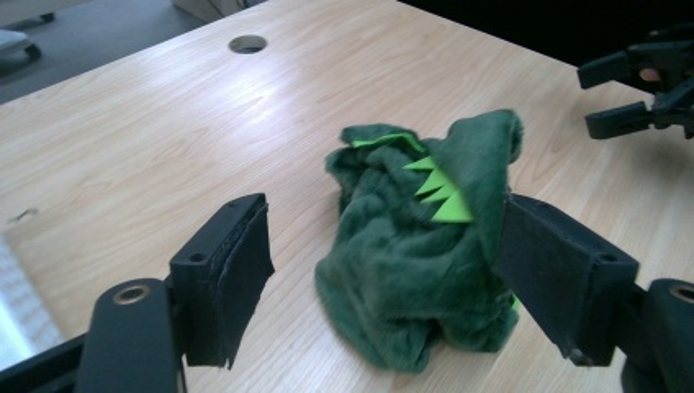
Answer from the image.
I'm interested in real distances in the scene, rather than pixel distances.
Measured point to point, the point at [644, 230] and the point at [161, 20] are 196.1 cm apart.
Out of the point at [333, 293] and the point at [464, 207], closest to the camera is the point at [464, 207].
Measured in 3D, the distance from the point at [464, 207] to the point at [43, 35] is 207.4 cm.
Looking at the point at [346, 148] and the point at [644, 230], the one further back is the point at [644, 230].
